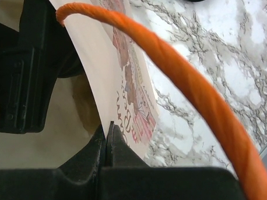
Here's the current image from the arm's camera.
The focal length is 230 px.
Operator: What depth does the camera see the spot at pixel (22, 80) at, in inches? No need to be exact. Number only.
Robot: 5
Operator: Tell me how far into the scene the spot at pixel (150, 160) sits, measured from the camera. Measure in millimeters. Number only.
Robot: 442
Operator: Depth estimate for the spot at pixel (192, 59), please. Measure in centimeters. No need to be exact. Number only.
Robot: 44
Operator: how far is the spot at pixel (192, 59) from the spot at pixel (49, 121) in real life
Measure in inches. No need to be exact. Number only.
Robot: 11
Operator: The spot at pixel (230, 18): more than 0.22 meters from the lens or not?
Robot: Yes.
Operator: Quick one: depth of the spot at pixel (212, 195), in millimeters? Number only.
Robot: 32
